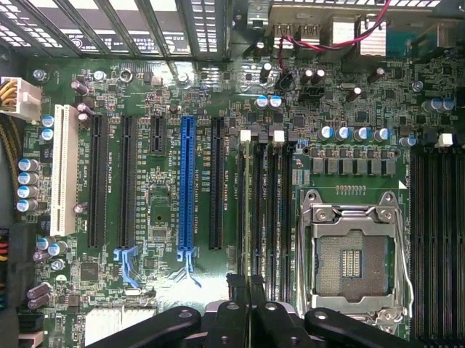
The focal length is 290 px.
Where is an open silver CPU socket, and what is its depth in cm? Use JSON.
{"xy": [352, 261], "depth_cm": 20.0}
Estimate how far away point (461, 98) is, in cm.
21.1
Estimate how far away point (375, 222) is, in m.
0.201
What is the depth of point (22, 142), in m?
0.196
